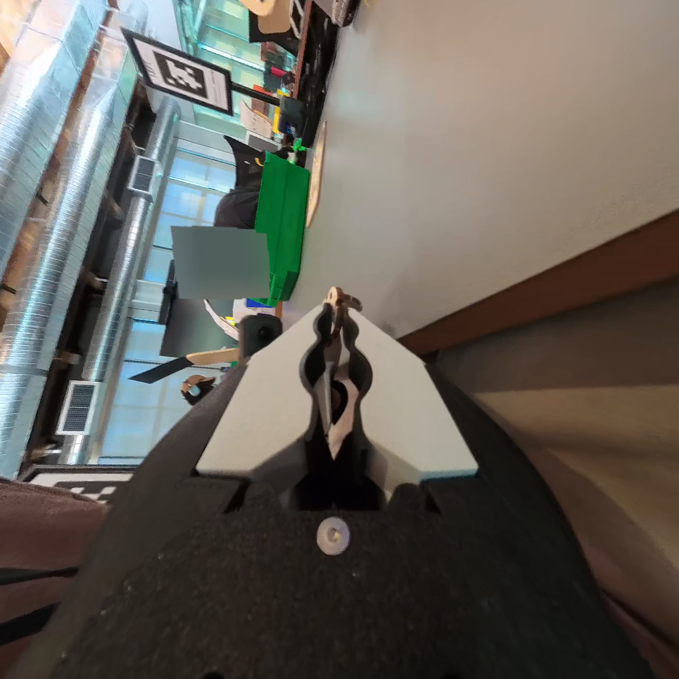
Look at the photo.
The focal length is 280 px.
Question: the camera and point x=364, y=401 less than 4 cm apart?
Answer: no

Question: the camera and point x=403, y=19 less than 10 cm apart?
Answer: no

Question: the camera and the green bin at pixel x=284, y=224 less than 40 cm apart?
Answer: no

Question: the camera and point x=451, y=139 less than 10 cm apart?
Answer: no

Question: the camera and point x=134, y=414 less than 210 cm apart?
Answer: no

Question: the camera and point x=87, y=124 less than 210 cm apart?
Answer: no

